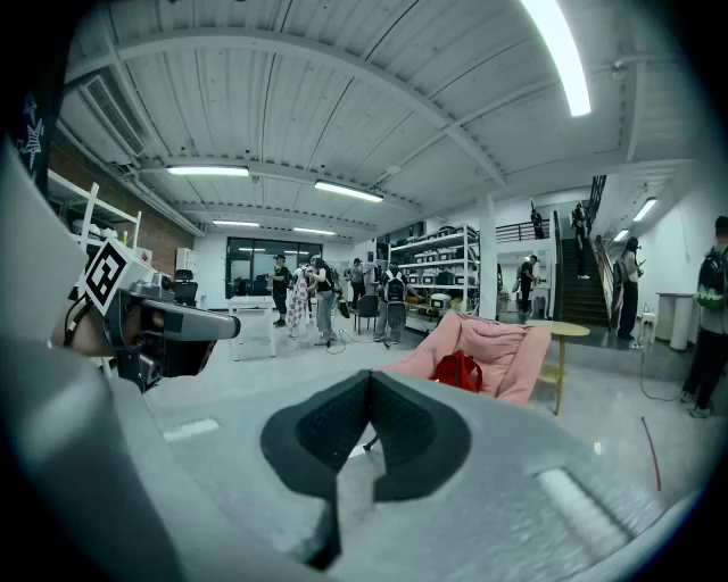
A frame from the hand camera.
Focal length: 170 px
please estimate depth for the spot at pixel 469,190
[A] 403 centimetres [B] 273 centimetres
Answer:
B
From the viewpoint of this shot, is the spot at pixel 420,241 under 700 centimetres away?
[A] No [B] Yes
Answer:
B
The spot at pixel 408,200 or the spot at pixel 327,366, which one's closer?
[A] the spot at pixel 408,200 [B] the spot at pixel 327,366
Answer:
B
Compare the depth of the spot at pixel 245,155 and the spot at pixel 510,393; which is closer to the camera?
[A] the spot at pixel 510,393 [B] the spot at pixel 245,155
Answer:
A
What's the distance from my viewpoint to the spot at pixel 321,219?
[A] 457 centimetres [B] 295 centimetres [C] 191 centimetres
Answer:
A
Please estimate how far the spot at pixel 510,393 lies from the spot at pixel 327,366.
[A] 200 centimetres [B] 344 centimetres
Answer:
A
